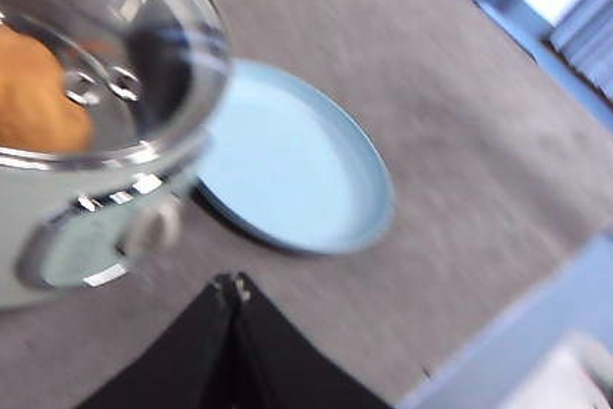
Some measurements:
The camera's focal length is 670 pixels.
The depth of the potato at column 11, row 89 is 332 millimetres.
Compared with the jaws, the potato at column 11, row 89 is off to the left.
